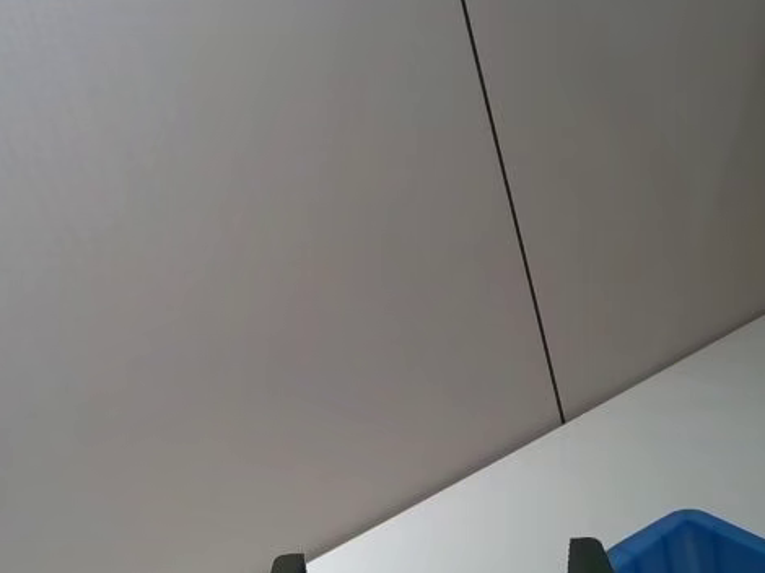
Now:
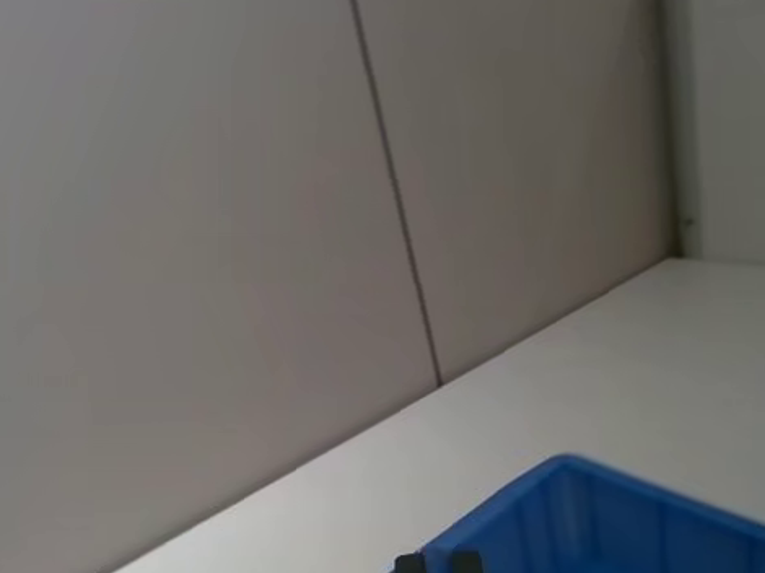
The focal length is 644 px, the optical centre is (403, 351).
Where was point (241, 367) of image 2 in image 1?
[364, 404]
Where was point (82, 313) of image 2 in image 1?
[221, 356]
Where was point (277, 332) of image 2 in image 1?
[398, 371]
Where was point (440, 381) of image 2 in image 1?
[563, 417]
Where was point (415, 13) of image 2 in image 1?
[535, 54]
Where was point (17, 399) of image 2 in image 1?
[165, 434]
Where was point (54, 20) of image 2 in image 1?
[201, 96]
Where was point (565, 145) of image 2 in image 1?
[697, 172]
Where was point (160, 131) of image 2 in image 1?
[291, 187]
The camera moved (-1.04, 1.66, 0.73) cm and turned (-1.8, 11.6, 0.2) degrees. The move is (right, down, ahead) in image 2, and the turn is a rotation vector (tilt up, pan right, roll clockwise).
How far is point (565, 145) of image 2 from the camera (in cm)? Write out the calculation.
Match in image 1: (697, 172)
Lens distortion: small
Corrected for the turn = (697, 172) rotated by (1.8, -11.6, -0.2) degrees = (552, 162)
Disparity in y = 162 - 145 = 17 px
Pixels from centre = 162 - 351 = -189 px
Depth = (focal length × move down - pixels from centre × move ahead) / disparity = (644 × 1.66 - (-189) × 0.73) / 17 = (1069.04 - (-137.97)) / 17 = 1207.01 / 17 = 71.0 cm
